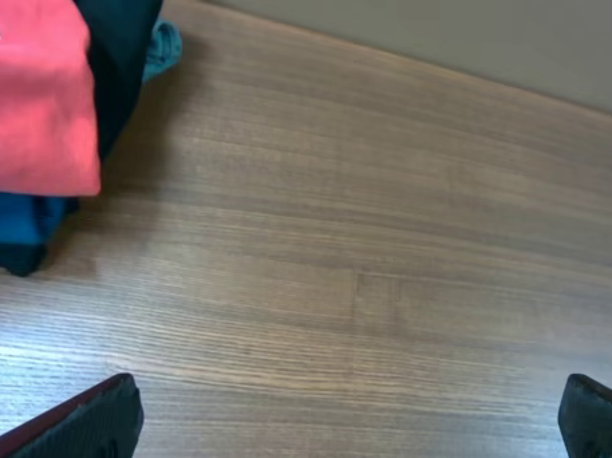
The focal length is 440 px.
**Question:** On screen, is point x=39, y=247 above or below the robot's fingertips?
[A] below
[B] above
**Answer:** [B] above

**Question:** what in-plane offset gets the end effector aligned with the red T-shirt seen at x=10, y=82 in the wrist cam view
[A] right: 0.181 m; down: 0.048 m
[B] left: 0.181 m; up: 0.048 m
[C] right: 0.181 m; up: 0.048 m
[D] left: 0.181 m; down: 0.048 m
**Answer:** [B] left: 0.181 m; up: 0.048 m

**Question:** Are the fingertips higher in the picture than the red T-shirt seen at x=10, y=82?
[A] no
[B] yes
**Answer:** [A] no

